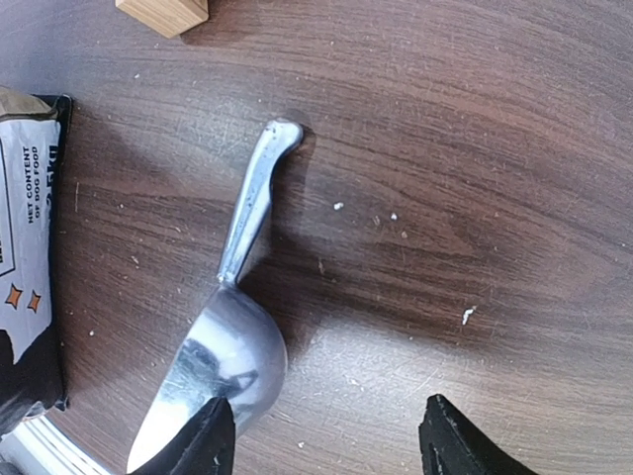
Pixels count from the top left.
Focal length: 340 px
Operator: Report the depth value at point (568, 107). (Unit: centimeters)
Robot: Approximately 10.1 cm
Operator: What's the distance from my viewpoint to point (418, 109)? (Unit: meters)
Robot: Approximately 0.117 m
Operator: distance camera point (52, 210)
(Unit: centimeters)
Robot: Approximately 16.9 cm
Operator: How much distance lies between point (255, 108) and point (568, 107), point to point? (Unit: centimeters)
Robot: Approximately 12.9 cm
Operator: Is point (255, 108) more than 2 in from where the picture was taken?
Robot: Yes
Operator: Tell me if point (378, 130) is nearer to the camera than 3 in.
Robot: No
